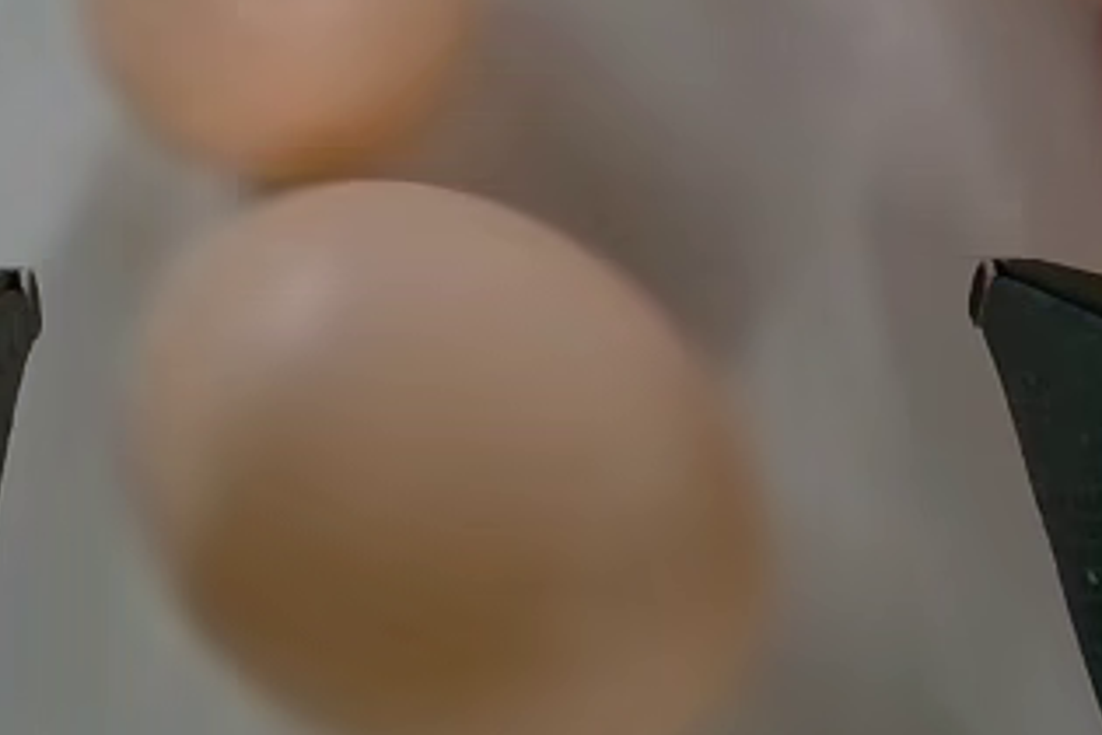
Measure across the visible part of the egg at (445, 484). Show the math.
Physical size: about 4.2 cm
Edges: (329, 732), (563, 234)
Size in pixels = sqrt((563 - 329)^2 + (732 - 234)^2) = 550 px
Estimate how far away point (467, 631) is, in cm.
9.3
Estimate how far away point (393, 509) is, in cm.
9.4
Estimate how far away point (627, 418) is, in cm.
10.0
